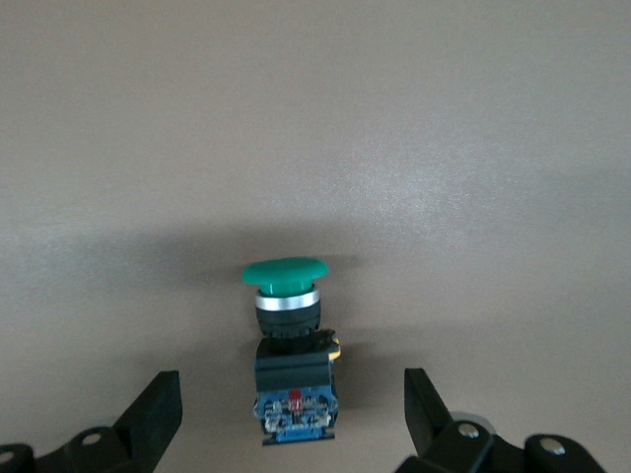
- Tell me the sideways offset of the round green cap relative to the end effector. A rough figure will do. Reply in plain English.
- 2 millimeters to the left to line up with the round green cap.
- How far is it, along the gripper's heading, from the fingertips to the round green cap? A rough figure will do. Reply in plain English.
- 9 millimeters from the fingertips.
